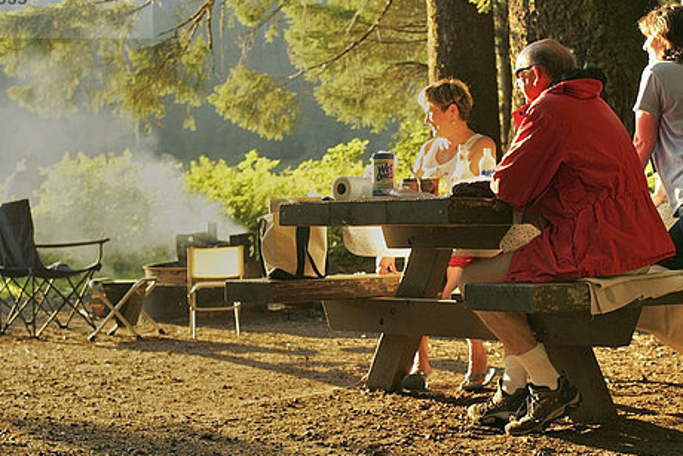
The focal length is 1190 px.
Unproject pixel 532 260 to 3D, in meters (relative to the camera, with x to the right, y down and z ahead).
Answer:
(0.61, 0.10, 3.79)

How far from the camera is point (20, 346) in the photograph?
743 centimetres

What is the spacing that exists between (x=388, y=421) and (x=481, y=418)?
35 centimetres

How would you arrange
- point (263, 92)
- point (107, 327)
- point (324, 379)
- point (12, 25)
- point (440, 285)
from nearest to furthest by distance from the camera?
point (440, 285), point (324, 379), point (107, 327), point (12, 25), point (263, 92)

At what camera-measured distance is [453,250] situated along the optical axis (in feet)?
15.8

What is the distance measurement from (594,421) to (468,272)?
72 centimetres

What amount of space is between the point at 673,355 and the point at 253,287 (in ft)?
8.62

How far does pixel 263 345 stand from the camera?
7342mm

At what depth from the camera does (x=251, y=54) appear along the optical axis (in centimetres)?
5593

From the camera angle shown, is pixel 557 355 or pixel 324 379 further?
pixel 324 379

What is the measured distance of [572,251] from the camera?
3733mm

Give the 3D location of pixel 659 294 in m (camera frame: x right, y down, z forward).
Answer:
(1.05, 0.22, 3.89)

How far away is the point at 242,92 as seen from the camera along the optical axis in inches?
525

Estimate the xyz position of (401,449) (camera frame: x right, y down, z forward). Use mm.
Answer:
(194, 712, 3820)

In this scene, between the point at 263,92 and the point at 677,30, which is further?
the point at 263,92

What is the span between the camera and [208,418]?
15.1ft

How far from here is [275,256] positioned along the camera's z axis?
185 inches

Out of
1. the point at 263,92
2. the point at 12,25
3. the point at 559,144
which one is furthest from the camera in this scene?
the point at 263,92

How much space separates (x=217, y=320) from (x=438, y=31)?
2.82m

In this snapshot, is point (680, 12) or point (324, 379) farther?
point (324, 379)

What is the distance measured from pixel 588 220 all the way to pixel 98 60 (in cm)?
815

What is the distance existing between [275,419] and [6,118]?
148 feet

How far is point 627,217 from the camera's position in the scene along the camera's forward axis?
3792 mm
